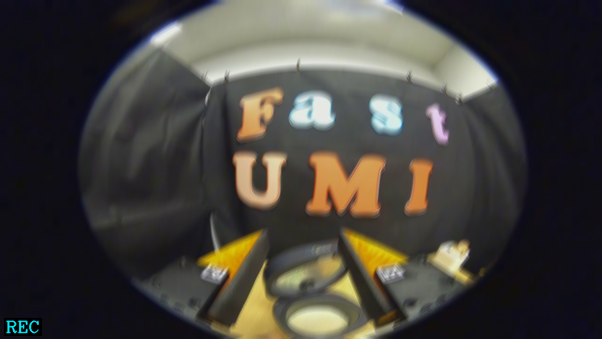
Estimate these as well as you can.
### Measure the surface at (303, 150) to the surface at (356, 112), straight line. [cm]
34.2 cm

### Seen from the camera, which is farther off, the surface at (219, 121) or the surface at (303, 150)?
the surface at (219, 121)

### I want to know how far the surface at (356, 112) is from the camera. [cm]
64.6 cm

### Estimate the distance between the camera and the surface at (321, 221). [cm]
66.6 cm

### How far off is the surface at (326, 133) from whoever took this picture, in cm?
67.0 cm

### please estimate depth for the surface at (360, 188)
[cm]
63.0 cm

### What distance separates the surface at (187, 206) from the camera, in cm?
61.0 cm

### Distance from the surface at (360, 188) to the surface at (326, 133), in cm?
32.8 cm

